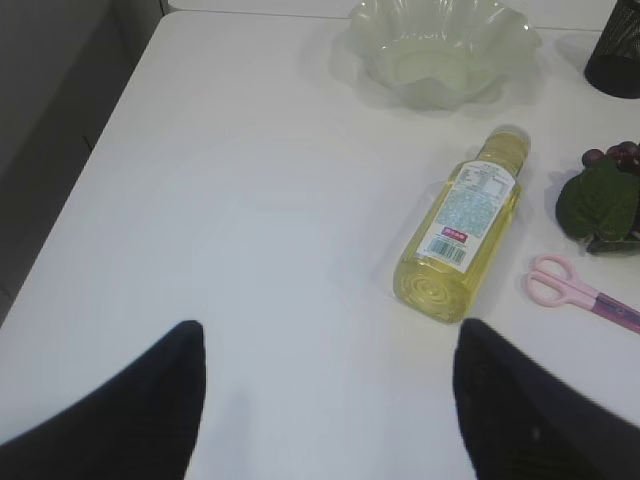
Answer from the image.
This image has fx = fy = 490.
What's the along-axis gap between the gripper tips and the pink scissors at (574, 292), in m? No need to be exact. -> 0.26 m
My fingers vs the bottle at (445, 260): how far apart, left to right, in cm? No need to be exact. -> right: 9 cm
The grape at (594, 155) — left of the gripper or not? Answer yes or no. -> no
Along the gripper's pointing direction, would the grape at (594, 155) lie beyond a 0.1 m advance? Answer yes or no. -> yes
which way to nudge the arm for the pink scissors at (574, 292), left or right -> right
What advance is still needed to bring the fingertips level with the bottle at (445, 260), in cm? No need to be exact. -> 22 cm
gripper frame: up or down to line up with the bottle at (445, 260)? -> down
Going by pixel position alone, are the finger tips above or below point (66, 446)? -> above
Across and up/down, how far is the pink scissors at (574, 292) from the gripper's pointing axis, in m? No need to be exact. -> right: 0.20 m and down: 0.12 m
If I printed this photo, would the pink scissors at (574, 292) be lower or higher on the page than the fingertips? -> higher
